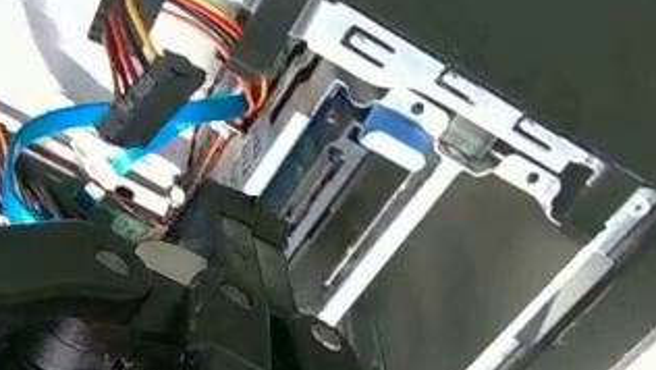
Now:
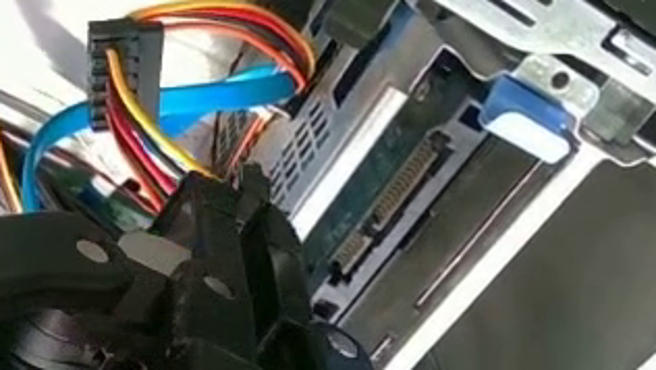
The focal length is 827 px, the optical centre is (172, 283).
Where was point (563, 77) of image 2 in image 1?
[419, 106]
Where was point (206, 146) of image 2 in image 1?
[184, 158]
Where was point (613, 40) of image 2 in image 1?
[444, 79]
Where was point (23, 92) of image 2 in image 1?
[34, 111]
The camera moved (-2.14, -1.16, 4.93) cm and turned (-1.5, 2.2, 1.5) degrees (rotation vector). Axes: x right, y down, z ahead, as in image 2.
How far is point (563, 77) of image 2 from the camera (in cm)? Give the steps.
In image 1: (419, 106)
Lens distortion: small
With the camera's turn undone = (419, 106) rotated by (1.5, -2.2, -1.5) degrees = (381, 79)
Disparity in x = 381 − 563 = -182 px
Pixels from centre = 381 − 172 = 209 px
Depth = (focal length × move right − pixels from centre × move ahead) / disparity = (827 × (-2.14) − 209 × 4.93) / (-182) = (-1769.78 − 1030.37) / (-182) = -2800.15 / (-182) = 15.4 cm
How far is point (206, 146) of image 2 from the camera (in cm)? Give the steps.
In image 1: (184, 158)
Lens distortion: small
With the camera's turn undone = (184, 158) rotated by (1.5, -2.2, -1.5) degrees = (149, 136)
Disparity in x = 149 − 206 = -57 px
Pixels from centre = 149 − 172 = -23 px
Depth = (focal length × move right − pixels from centre × move ahead) / disparity = (827 × (-2.14) − (-23) × 4.93) / (-57) = (-1769.78 − (-113.39)) / (-57) = -1656.39 / (-57) = 29.1 cm
